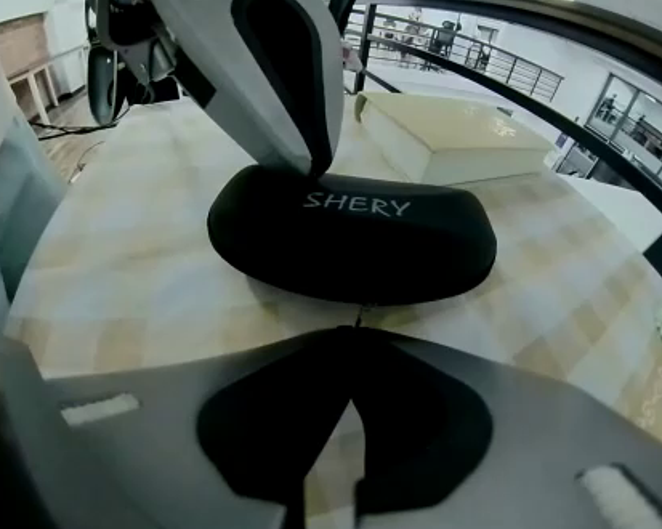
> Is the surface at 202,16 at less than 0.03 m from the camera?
Nope
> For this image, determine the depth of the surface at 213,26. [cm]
Approx. 5.8 cm
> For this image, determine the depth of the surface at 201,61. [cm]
Approx. 6.3 cm
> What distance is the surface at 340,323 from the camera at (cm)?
Approx. 12.9 cm
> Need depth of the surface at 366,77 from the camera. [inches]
Approx. 39.3 in
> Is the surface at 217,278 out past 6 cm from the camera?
Yep
